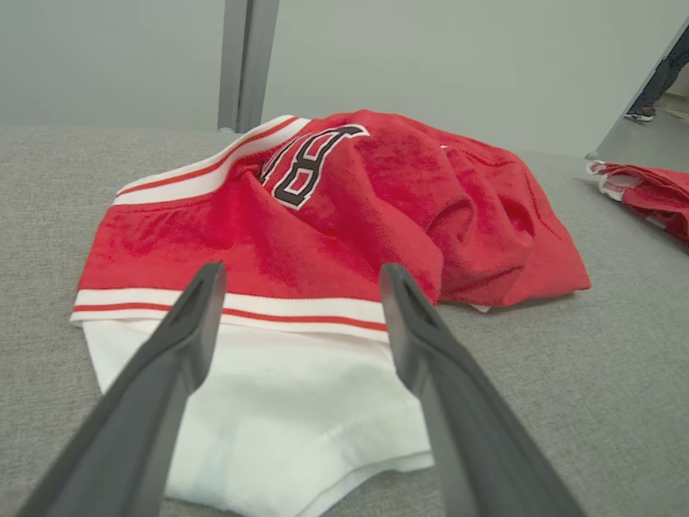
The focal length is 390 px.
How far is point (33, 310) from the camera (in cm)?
17.6
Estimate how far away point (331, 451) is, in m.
0.146
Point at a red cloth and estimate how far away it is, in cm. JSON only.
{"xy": [338, 194], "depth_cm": 19.1}
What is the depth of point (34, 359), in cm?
16.0
